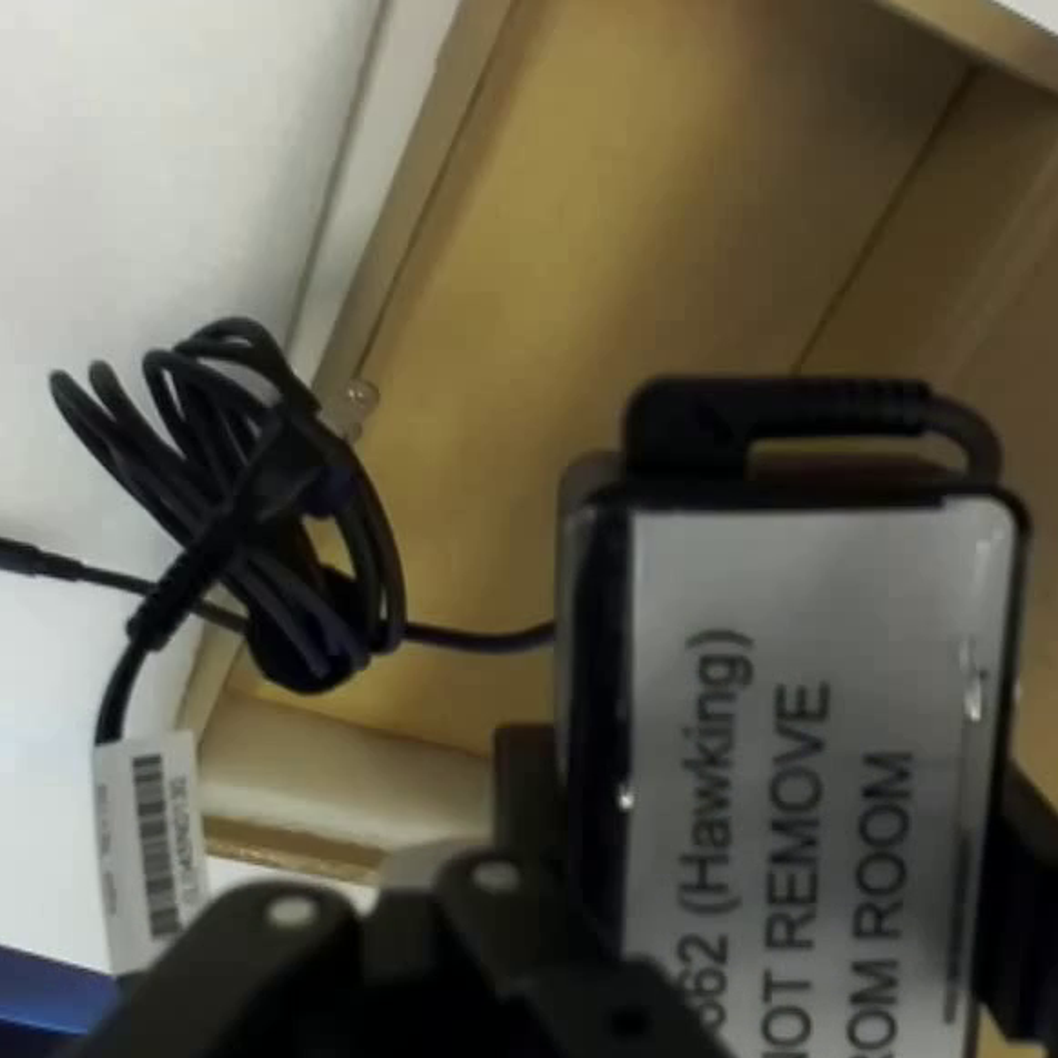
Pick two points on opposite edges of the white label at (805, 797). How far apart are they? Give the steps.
Real span ≈ 3.9 cm
Edge pixels: (632, 793), (987, 803)
Span in the image = √((987 − 632)² + (803 − 793)²) = 355 px
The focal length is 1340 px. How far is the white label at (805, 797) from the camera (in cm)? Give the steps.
Distance = focal length × real span ÷ span in the image = 1340 × 3.9 ÷ 355 = 14.7 cm
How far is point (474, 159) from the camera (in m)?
0.309
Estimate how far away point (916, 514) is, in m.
0.139
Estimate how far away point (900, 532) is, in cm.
14.0
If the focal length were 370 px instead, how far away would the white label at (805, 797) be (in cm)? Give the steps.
Distance = focal length × real span ÷ span in the image = 370 × 3.9 ÷ 355 = 4.1 cm
